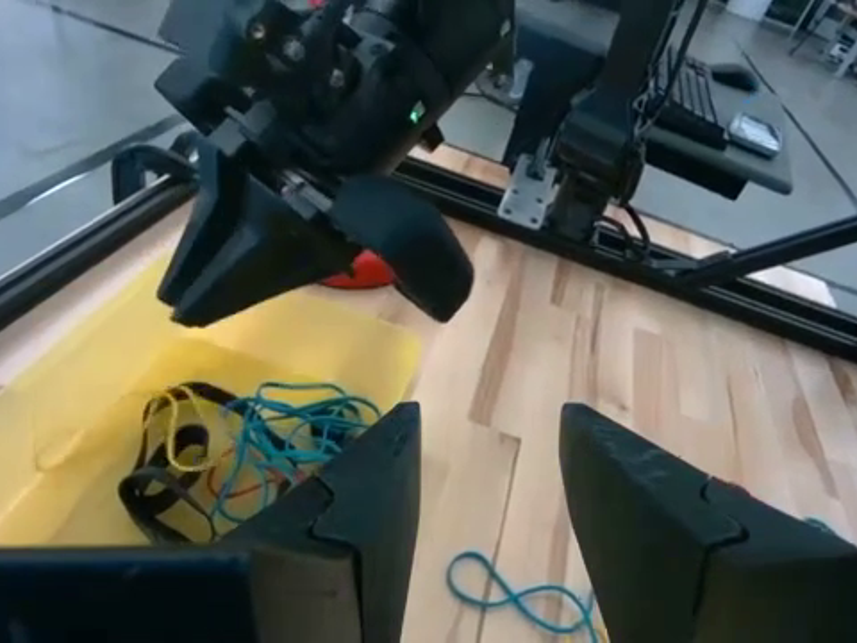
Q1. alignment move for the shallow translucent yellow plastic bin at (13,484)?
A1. 9.4 in to the left, then 5.0 in down.

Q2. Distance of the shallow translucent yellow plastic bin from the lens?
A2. About 12.0 in.

